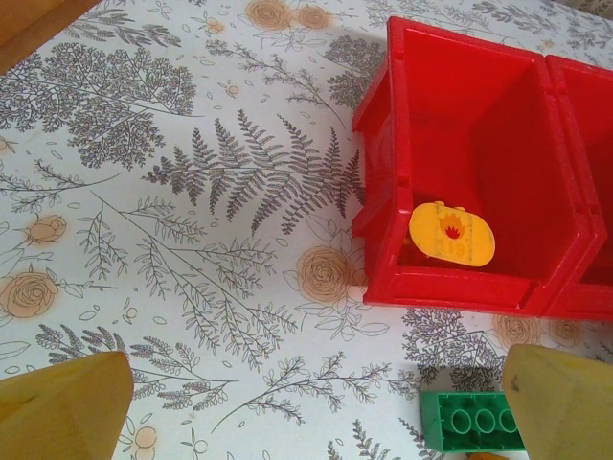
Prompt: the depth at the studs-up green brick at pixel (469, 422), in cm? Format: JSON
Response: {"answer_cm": 21.6}

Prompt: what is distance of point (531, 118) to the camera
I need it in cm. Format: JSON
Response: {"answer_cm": 25.6}

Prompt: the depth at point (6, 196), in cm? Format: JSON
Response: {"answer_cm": 22.7}

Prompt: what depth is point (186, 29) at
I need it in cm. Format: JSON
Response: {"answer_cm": 30.4}

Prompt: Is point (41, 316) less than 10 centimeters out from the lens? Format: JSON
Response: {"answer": false}

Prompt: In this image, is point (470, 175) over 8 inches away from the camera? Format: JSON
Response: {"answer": true}

